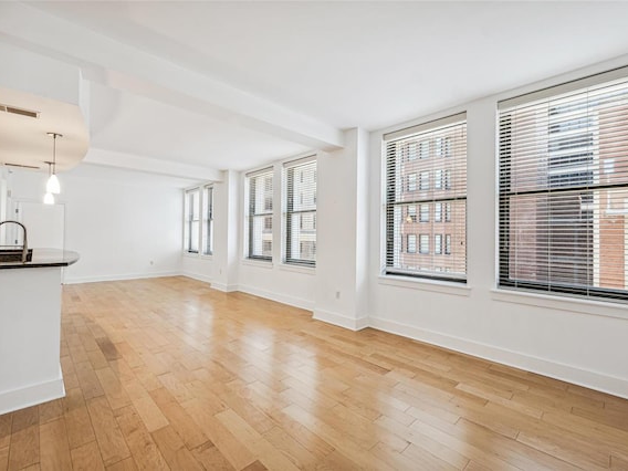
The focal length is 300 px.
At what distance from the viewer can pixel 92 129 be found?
4244 mm

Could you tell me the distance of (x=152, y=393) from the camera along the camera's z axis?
2.45 metres

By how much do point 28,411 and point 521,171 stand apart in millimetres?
4520

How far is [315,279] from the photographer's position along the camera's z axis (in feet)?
15.7

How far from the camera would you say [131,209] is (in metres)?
8.55

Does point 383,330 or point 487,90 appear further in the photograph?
point 383,330

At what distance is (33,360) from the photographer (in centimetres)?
232

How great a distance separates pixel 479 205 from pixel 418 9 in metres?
1.99

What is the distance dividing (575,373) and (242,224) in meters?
5.96

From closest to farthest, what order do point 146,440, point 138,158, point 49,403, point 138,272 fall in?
point 146,440, point 49,403, point 138,158, point 138,272

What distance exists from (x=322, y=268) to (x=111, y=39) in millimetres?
3392

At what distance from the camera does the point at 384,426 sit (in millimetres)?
1999

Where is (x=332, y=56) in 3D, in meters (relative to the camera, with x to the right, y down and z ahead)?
(0.15, -1.45, 2.45)

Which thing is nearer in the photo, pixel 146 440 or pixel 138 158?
pixel 146 440

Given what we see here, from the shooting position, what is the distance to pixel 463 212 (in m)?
3.36

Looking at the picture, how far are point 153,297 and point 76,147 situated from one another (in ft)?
12.0

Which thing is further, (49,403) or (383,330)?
(383,330)

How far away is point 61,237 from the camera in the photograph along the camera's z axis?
7.44 meters

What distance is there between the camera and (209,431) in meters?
1.96

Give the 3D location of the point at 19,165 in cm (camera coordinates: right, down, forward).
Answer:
(-378, -90, 405)

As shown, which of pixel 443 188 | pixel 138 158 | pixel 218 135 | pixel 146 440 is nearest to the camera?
pixel 146 440

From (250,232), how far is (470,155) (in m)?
4.81

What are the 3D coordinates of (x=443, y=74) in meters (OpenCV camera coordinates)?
(1.17, -1.45, 2.68)
